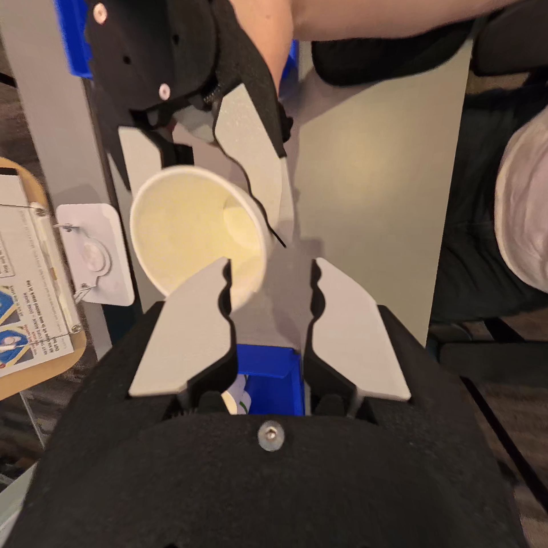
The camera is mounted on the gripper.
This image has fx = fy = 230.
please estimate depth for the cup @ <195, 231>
17.1 centimetres.

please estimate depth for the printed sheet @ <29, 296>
34.7 centimetres.

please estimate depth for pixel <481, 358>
47.2 centimetres.

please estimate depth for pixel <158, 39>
11.3 centimetres.

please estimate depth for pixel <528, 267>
37.3 centimetres.

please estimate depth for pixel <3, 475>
246.8 centimetres.

